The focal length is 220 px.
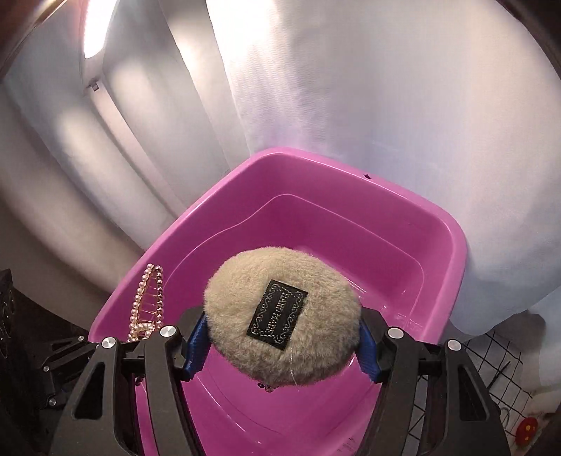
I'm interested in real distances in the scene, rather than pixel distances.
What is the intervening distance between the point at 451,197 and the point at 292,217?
21.6 centimetres

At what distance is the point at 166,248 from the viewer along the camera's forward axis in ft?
0.69

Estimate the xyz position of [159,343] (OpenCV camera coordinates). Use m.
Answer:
(-0.047, 0.040, 0.066)

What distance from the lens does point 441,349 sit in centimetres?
6.1

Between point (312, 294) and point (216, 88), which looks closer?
point (312, 294)

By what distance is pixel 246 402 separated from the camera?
0.25 meters

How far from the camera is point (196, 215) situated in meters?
0.22

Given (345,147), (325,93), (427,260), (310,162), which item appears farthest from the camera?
(310,162)

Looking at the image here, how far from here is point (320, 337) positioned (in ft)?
0.25

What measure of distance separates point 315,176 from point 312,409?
1.003 ft

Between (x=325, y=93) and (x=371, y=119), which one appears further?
(x=371, y=119)

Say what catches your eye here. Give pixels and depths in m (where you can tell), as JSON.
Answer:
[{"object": "tub", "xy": [438, 246], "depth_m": 0.148}, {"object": "clip", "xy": [147, 305]}, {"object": "puff", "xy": [281, 316], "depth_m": 0.078}]

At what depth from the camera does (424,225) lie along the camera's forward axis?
0.16m

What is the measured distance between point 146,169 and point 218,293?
1.143 ft

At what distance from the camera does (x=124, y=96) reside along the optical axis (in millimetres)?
213

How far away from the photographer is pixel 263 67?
0.15 m

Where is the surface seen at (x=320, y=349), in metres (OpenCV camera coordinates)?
(0.015, 0.042, 0.074)

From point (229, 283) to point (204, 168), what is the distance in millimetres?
382
